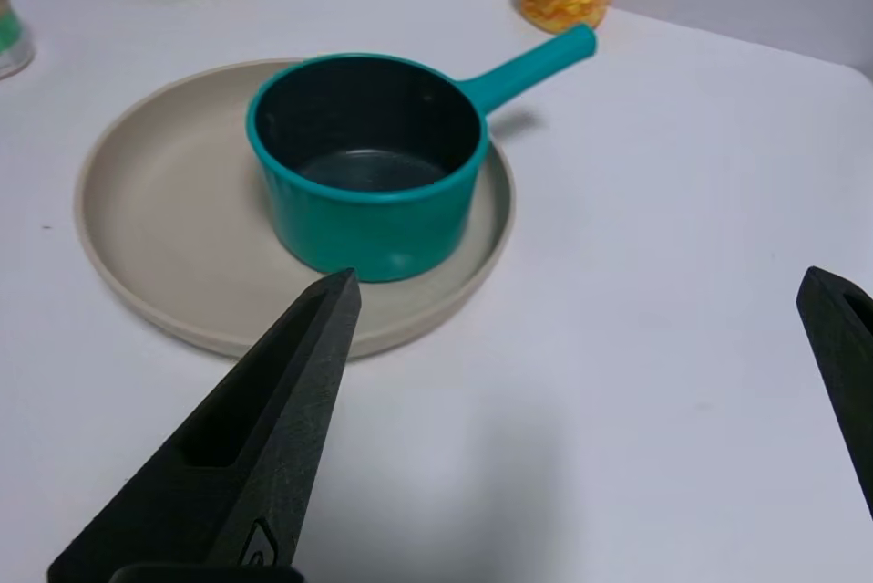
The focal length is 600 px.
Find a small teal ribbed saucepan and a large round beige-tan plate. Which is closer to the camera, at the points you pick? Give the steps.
Small teal ribbed saucepan: at (364, 124), depth ≈ 34.3 cm
Large round beige-tan plate: at (190, 256), depth ≈ 29.2 cm
Comparison: 29.2 < 34.3
Answer: large round beige-tan plate
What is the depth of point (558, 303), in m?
0.326
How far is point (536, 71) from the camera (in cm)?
32.9
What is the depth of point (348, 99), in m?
0.328
